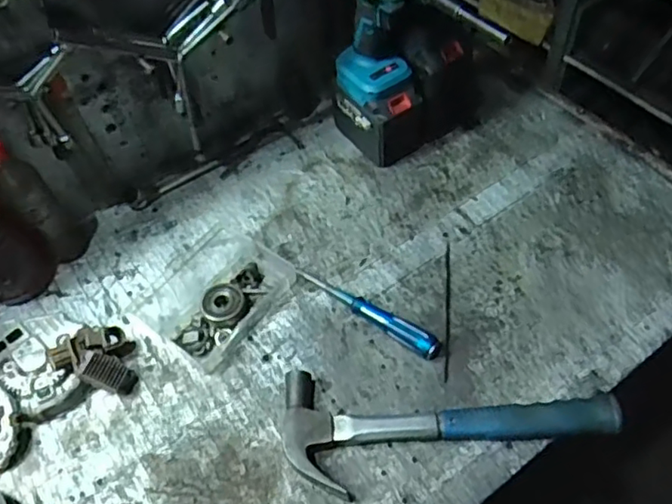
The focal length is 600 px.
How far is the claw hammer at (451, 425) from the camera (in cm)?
59.6
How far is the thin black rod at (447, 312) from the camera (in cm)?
70.0
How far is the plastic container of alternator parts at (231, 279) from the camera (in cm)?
72.1
